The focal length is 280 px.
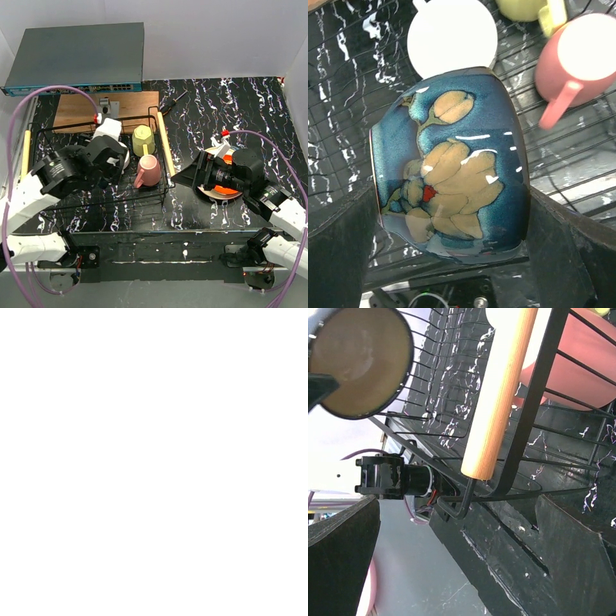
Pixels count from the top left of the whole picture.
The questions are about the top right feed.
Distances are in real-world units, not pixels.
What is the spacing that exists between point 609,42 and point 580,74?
3.4cm

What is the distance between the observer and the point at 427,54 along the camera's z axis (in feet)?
1.061

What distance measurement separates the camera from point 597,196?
373mm

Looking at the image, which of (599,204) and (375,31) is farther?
(375,31)

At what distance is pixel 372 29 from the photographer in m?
0.411

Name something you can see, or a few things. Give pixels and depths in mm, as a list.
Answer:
- pink mug (582, 58): 246 mm
- blue-teal bowl (450, 173): 119 mm

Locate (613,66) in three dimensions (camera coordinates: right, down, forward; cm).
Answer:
(13.1, -7.6, 24.2)

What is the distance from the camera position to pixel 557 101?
0.897ft

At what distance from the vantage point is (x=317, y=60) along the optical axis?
42.8 centimetres

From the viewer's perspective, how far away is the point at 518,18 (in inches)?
13.19

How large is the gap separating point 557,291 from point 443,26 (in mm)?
298

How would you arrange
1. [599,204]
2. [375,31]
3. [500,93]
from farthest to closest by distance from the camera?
[375,31], [599,204], [500,93]

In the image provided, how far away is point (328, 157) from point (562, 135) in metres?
0.355

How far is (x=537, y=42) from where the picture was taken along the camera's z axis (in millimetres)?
374

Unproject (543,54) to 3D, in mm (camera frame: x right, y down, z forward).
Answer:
(84, -103, 289)

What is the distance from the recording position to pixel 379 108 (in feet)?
1.357

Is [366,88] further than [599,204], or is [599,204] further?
[366,88]

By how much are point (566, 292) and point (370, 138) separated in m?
0.110
